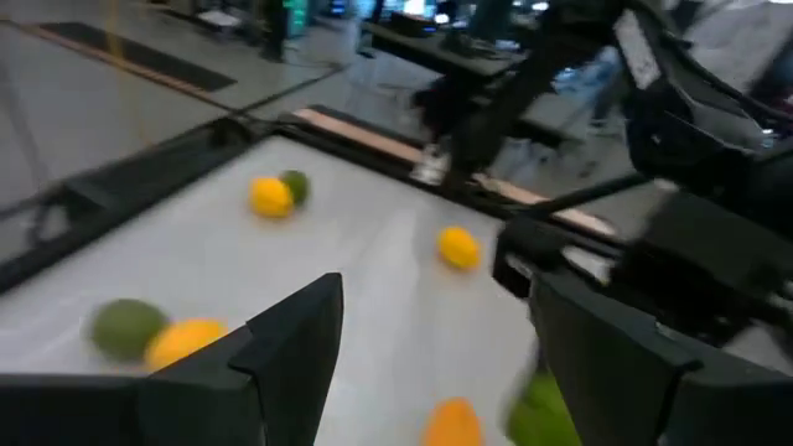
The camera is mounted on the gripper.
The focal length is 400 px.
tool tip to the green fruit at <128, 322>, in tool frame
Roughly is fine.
left: 24cm, then down: 13cm, then forward: 19cm
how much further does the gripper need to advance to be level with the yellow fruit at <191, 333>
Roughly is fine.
19cm
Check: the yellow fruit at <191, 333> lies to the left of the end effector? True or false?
true
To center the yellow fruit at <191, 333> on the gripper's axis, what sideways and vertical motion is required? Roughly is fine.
left: 19cm, then down: 14cm
